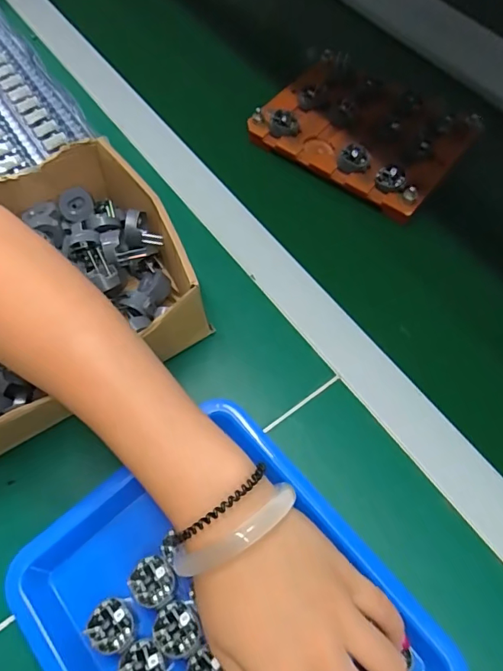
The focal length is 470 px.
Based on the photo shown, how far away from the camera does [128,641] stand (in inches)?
10.71

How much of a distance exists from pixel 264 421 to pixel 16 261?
7.52 inches

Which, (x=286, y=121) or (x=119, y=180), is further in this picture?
(x=286, y=121)

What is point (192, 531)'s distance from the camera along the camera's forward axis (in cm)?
21.6

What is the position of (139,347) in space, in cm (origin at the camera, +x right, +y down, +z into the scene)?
(-5.6, 0.6, 23.8)

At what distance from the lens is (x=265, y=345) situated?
37.2cm

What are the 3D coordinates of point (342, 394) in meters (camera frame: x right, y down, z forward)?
(0.066, 0.043, 0.346)

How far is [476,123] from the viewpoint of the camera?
0.463 meters

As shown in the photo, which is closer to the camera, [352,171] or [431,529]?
[431,529]

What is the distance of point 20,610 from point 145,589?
0.070m

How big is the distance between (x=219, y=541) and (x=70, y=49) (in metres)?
0.595

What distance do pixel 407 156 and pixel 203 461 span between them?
37.2 cm

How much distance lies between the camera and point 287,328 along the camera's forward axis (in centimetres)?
37.9

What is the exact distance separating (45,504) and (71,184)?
24.7 centimetres

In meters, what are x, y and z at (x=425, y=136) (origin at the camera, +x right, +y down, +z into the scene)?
(0.167, -0.191, 0.455)

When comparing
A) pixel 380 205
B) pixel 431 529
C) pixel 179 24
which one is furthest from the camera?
pixel 179 24

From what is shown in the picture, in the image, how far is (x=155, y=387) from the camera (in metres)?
0.230

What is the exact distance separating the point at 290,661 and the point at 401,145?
16.87 inches

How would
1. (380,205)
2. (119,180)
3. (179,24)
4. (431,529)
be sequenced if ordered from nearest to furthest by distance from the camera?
1. (431,529)
2. (119,180)
3. (380,205)
4. (179,24)

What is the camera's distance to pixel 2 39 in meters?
0.484

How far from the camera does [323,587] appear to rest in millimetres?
219

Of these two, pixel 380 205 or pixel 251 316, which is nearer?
pixel 251 316

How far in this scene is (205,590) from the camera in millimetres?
220
